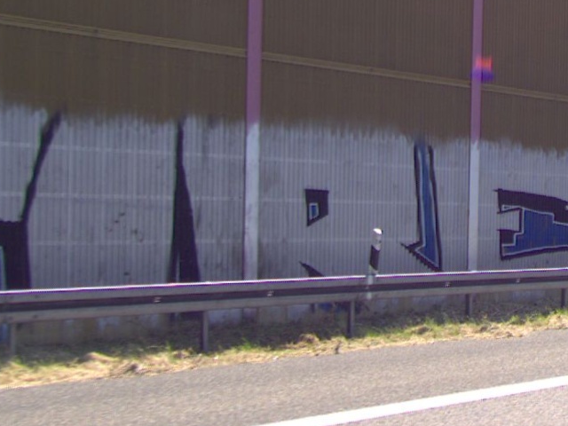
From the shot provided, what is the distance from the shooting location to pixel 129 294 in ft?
31.2

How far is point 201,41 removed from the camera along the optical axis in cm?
1184

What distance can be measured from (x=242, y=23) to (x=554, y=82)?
601cm

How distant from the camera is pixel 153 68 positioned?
11553 mm

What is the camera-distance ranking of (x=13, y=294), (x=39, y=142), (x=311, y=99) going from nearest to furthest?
(x=13, y=294)
(x=39, y=142)
(x=311, y=99)

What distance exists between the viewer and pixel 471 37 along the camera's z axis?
46.0 feet

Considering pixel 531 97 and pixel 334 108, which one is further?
pixel 531 97

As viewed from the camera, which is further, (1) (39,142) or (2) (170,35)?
(2) (170,35)

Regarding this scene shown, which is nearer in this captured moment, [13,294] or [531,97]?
[13,294]

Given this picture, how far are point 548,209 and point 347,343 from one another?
6.43 metres

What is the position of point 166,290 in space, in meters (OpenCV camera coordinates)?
(-1.19, 0.79, 9.69)

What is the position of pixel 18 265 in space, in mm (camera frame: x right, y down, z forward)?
(-2947, 578, 10860)

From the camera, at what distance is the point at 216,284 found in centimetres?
996

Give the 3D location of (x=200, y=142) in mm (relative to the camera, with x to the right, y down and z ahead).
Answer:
(-1020, -872, 11801)

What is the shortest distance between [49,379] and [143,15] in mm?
4786

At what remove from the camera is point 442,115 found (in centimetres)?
1377

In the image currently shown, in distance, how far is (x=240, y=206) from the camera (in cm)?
1215

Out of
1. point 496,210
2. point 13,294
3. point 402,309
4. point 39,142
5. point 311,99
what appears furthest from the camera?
point 496,210

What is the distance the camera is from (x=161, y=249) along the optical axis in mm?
11649

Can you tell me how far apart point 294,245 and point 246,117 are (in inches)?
71.7

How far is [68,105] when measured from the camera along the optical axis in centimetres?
1107

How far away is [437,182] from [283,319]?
3.32 meters

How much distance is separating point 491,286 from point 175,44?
517cm
